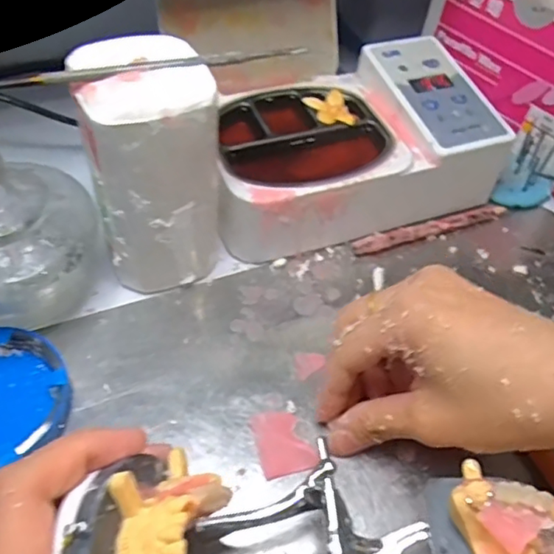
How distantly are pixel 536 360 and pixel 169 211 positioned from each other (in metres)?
0.181

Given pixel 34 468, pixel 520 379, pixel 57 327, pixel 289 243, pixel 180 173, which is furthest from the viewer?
pixel 289 243

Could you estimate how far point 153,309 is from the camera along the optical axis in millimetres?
330

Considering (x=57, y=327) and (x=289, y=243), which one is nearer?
(x=57, y=327)

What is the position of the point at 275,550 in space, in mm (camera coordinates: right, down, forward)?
(0, 120, 252)

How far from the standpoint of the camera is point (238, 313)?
33.3cm

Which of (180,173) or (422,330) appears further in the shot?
(180,173)

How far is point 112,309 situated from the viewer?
0.330 m

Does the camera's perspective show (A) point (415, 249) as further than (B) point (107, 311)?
Yes

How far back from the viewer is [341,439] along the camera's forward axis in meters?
0.275

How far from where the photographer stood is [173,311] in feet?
1.080

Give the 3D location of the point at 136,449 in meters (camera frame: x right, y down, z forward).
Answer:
(-0.045, 0.055, 0.186)

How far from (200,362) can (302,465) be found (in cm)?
7.7

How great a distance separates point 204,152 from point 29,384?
0.481ft

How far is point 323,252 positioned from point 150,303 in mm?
112

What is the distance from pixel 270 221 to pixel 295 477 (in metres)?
0.138

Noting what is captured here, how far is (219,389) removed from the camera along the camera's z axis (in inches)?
11.81

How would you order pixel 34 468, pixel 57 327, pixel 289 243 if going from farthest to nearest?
pixel 289 243
pixel 57 327
pixel 34 468

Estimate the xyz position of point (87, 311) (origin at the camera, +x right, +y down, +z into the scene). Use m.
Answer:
(-0.108, 0.020, 0.329)

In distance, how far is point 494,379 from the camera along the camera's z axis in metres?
0.219

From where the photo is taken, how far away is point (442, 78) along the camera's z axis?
0.387 meters

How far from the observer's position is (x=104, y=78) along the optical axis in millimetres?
254

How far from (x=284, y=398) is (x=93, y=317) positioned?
0.386 feet
